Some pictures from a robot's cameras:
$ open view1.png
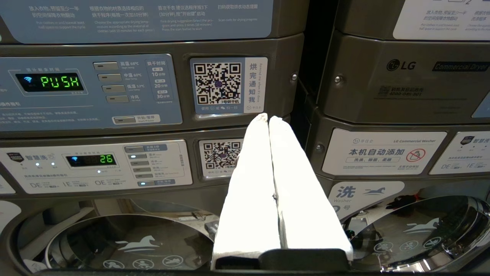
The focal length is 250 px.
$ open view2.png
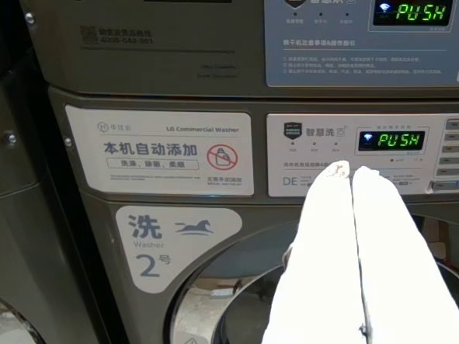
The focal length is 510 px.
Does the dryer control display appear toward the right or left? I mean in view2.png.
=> Right
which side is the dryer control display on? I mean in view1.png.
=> Left
